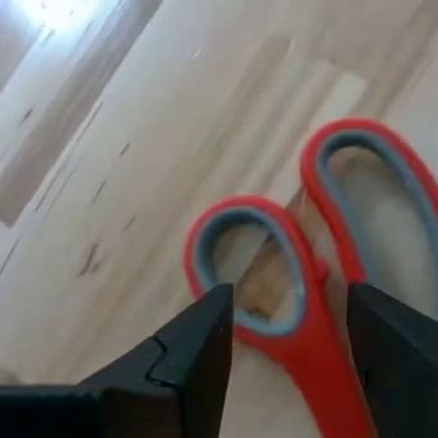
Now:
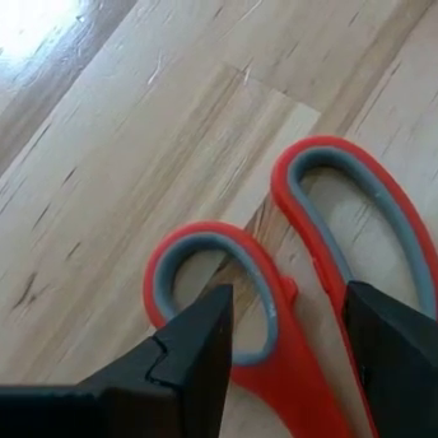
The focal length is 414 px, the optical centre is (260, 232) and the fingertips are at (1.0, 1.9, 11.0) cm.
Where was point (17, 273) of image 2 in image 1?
[80, 243]
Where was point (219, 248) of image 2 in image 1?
[257, 223]
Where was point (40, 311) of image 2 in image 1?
[102, 279]
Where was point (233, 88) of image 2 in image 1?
[278, 59]
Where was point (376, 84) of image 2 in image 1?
[422, 53]
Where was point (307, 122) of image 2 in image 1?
[353, 93]
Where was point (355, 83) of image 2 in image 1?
[402, 51]
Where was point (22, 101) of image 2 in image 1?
[75, 81]
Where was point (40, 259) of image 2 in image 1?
[100, 230]
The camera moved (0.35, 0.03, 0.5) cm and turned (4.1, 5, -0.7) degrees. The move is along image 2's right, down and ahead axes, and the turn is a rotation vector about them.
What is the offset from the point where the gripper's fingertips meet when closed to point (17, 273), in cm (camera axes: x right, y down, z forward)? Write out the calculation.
Same point in image 1: (80, 243)
Lens distortion: small
Without the rotation = (80, 243) rotated by (-4.1, -5, 0.7) degrees = (34, 271)
Disparity in x = 34 - 17 = 17 px
Pixels from centre = 34 - 260 = -226 px
Depth = (focal length * move right - pixels from centre * move ahead) / disparity = (414 * 0.35 - (-226) * 0.5) / 17 = (144.9 - (-113)) / 17 = 257.9 / 17 = 15.2 cm
Right of the camera = (x - centre x) * depth / focal length = (17 - 260) * 15.2 / 414 = -8.9 cm
Down from the camera = (y - centre y) * depth / focal length = (273 - 232) * 15.2 / 414 = 1.5 cm
Offset = (right, down, depth) - fingertips = (-8.9, 1.5, 15.2) - (1.0, 1.9, 11.0) = (-9.9, -0.4, 4.2) cm
Between the fingers? no
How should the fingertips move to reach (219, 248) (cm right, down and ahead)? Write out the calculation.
Same point in image 1: (257, 223)
Lens distortion: small
Without the rotation = (257, 223) rotated by (-4.1, -5, 0.7) degrees = (221, 252)
Disparity in y = 252 - 248 = 4 px, too small to triangulate
Estimated depth: about 13.2 cm
Right of the camera = (x - centre x) * depth / focal length = (219 - 260) * 13.2 / 414 = -1.3 cm
Down from the camera = (y - centre y) * depth / focal length = (248 - 232) * 13.2 / 414 = 0.5 cm
Offset = (right, down, depth) - fingertips = (-1.3, 0.5, 13.2) - (1.0, 1.9, 11.0) = (-2.3, -1.4, 2.2) cm
Between the fingers? no
